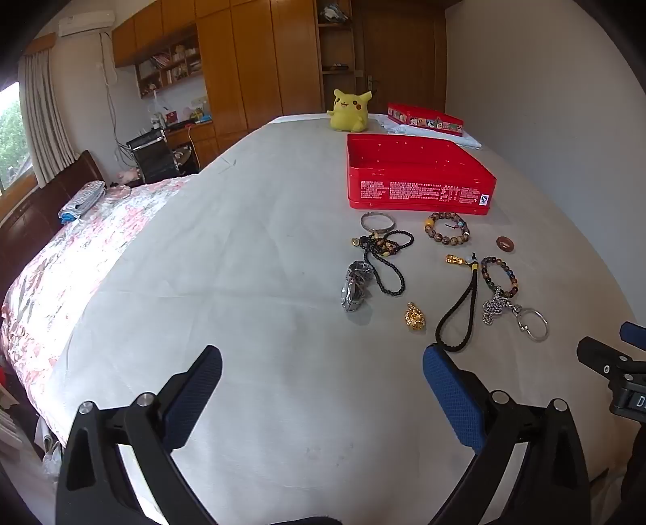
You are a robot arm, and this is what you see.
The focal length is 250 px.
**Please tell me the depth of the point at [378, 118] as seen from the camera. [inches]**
The camera is 35.8 in from the point at [378, 118].

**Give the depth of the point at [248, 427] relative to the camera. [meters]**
0.163 m, roughly.

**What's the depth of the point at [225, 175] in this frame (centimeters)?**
Roughly 52.9 cm.

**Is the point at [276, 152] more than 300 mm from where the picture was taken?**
yes

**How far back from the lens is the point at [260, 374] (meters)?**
The camera is 0.197 m from the point at [260, 374].

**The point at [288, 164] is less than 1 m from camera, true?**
yes

